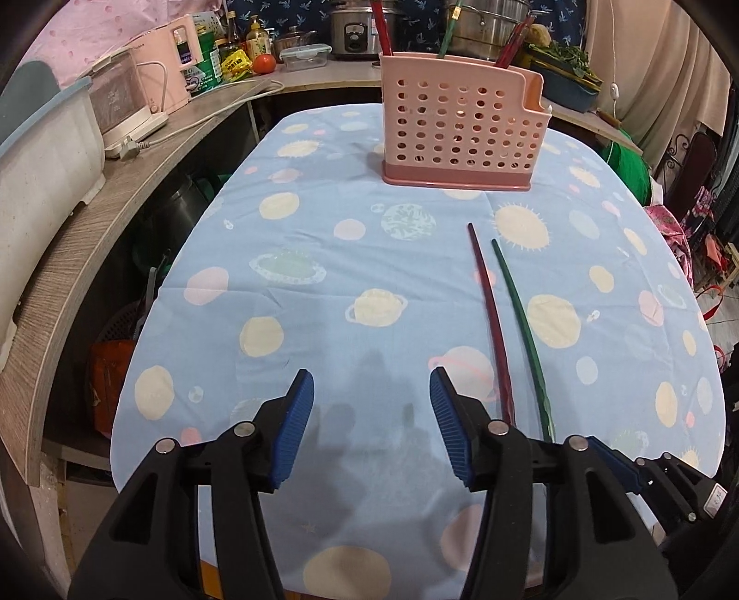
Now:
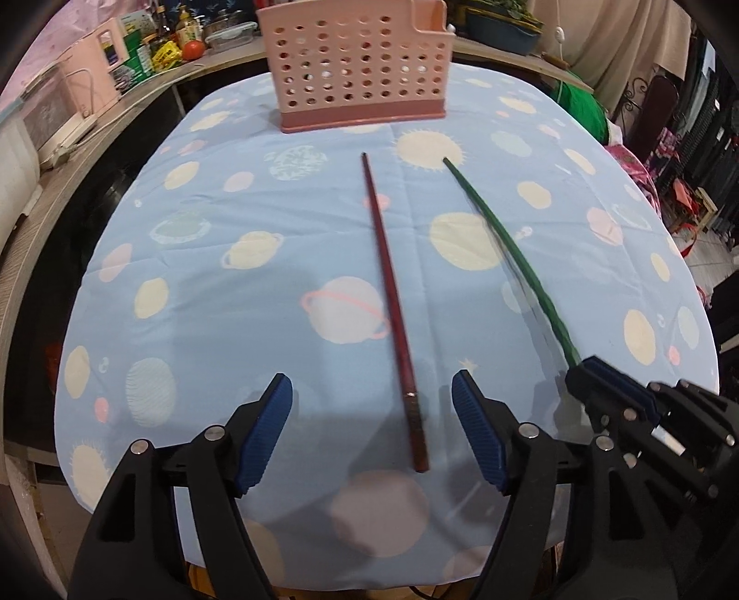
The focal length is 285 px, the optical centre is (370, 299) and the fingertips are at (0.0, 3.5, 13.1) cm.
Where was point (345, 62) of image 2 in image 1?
[458, 128]
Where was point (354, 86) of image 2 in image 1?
[460, 152]
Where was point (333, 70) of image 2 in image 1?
[445, 134]
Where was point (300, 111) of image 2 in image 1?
[407, 166]
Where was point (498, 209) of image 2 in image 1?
[575, 293]
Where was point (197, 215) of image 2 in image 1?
[308, 257]
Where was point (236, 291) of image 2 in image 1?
[363, 348]
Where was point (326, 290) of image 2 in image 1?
[449, 357]
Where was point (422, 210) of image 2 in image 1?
[520, 289]
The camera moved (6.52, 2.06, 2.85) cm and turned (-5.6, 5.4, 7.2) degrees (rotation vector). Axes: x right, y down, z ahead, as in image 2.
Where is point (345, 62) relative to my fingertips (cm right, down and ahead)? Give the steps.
In image 1: (458, 128)
Lens distortion: too large to triangulate
Depth ≈ 19.8 cm
Right of the camera ≈ -2.3 cm
Down from the camera ≈ -22.4 cm
Offset = (right, down, depth) - fingertips = (-2.3, -22.4, 19.8) - (0.0, 3.5, 13.1) = (-2.3, -25.9, 6.7) cm
Between the fingers? no
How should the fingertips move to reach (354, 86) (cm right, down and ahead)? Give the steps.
In image 1: (460, 152)
Lens distortion: too large to triangulate
Depth ≈ 22.0 cm
Right of the camera ≈ -1.6 cm
Down from the camera ≈ -20.8 cm
Offset = (right, down, depth) - fingertips = (-1.6, -20.8, 22.0) - (0.0, 3.5, 13.1) = (-1.6, -24.3, 8.9) cm
Between the fingers? no
